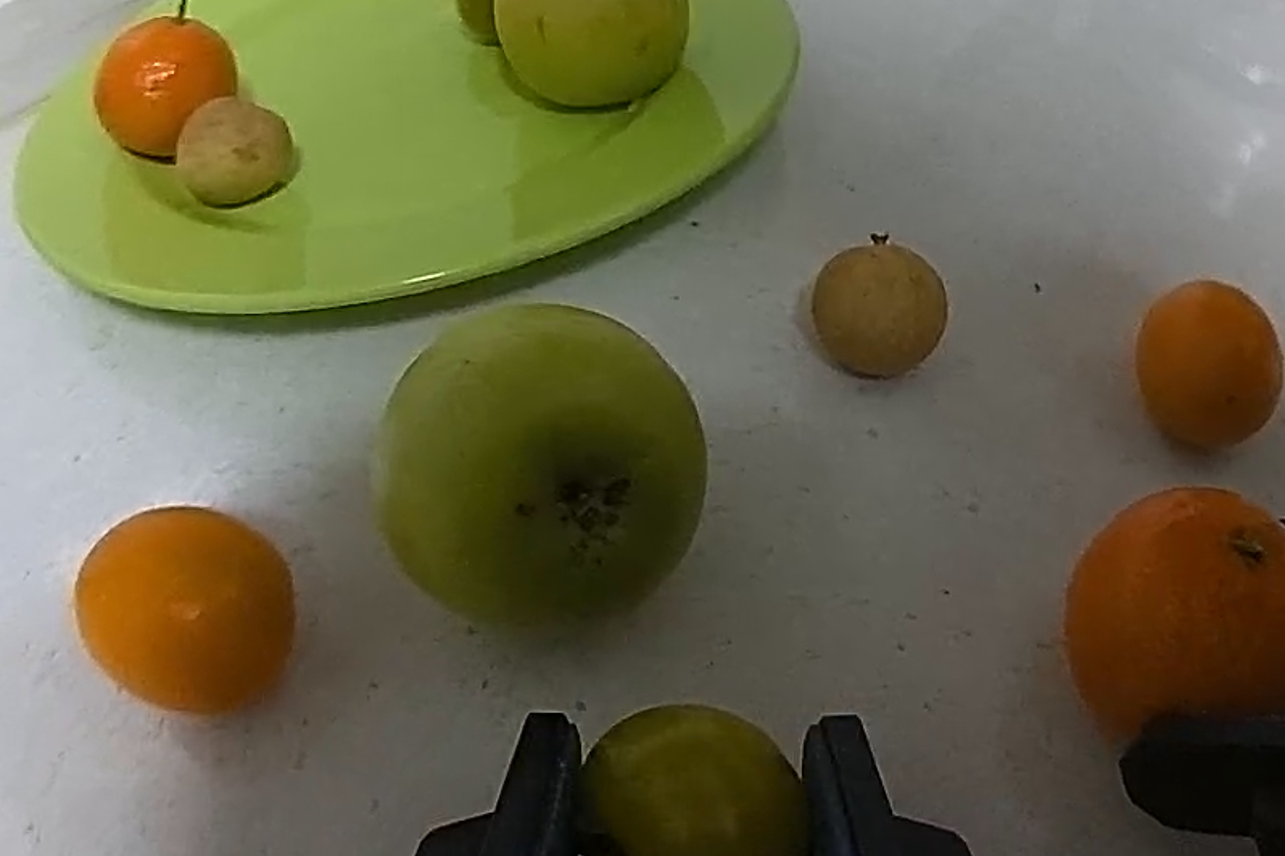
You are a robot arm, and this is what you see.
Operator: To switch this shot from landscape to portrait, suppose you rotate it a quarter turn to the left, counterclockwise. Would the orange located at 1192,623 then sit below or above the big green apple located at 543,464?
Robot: Above
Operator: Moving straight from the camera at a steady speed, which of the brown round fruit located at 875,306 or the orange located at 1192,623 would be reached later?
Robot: The brown round fruit
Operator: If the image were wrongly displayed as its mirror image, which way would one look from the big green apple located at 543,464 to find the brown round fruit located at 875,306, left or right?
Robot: Left
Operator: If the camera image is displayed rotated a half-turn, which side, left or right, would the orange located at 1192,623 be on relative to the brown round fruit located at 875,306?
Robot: Left
